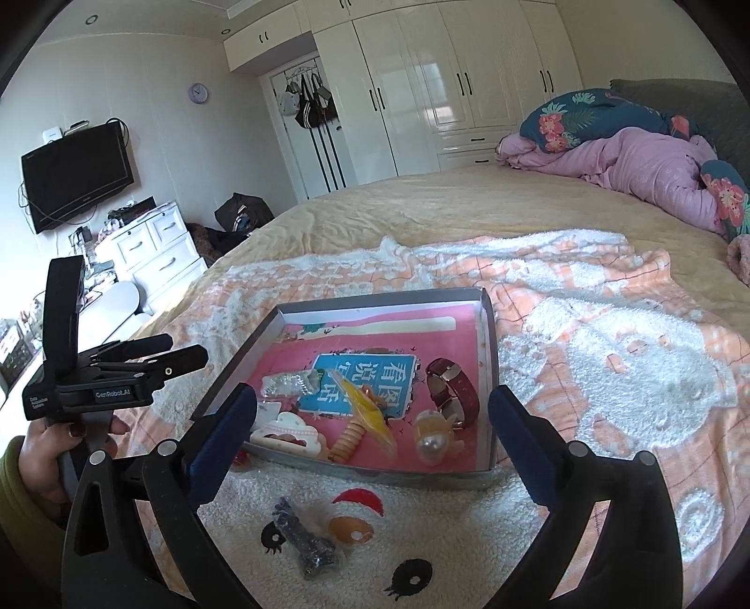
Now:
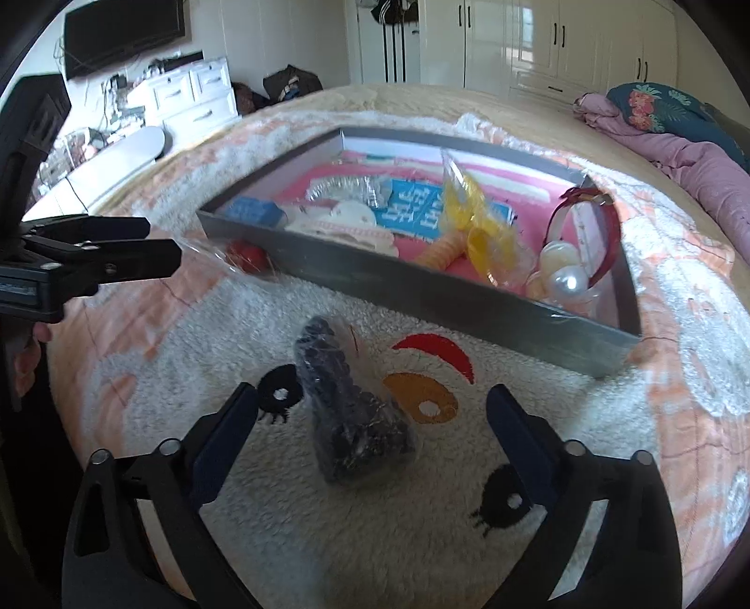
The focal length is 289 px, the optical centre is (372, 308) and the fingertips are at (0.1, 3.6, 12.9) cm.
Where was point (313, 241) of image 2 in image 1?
[269, 450]
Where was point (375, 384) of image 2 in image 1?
[317, 530]
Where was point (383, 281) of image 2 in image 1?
[318, 466]
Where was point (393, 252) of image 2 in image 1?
[318, 448]
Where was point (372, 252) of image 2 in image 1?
[305, 454]
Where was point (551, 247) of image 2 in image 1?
[422, 416]
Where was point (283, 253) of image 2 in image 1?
[255, 452]
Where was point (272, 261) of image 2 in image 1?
[250, 455]
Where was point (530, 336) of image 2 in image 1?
[413, 483]
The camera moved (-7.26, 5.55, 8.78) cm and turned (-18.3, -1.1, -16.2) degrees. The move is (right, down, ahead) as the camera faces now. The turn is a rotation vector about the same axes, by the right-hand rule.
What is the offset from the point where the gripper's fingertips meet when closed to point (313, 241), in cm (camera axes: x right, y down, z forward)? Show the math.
Same point in image 1: (269, 450)
Lens distortion: too large to triangulate
Depth ≈ 14.9 cm
Right of the camera = (x - centre x) · depth / focal length = (313 - 372) · 14.9 / 289 = -3.0 cm
Down from the camera = (y - centre y) · depth / focal length = (241 - 308) · 14.9 / 289 = -3.5 cm
Offset = (right, down, depth) - fingertips = (-3.0, -3.5, 14.9) - (0.1, 3.6, 12.9) = (-3.1, -7.1, 2.0) cm
Between the fingers? no
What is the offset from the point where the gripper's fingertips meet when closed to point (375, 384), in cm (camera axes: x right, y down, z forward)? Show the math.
Same point in image 1: (317, 530)
Lens distortion: too large to triangulate
Depth ≈ 11.1 cm
Right of the camera = (x - centre x) · depth / focal length = (375 - 372) · 11.1 / 289 = 0.1 cm
Down from the camera = (y - centre y) · depth / focal length = (384 - 308) · 11.1 / 289 = 2.9 cm
Offset = (right, down, depth) - fingertips = (0.1, 2.9, 11.1) - (0.1, 3.6, 12.9) = (0.0, -0.7, -1.8) cm
Between the fingers? maybe
